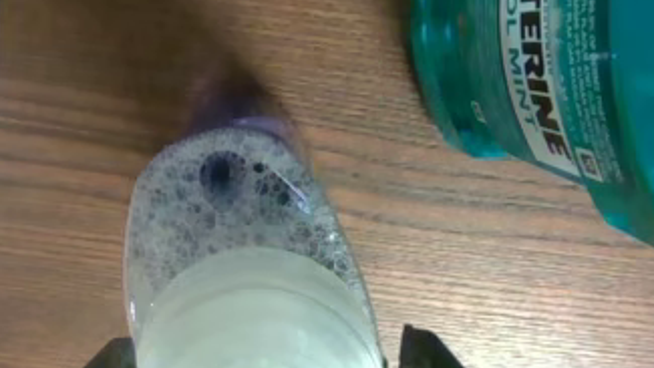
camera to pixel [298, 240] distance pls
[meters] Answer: Roughly 0.130 meters.
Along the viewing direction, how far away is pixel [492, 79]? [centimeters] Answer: Roughly 16.0 centimeters.
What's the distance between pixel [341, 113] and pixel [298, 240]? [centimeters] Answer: Roughly 9.9 centimeters.
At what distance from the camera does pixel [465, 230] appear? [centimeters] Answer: Roughly 23.7 centimeters.
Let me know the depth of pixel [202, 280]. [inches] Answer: Roughly 4.6 inches.
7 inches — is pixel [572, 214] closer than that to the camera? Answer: No.
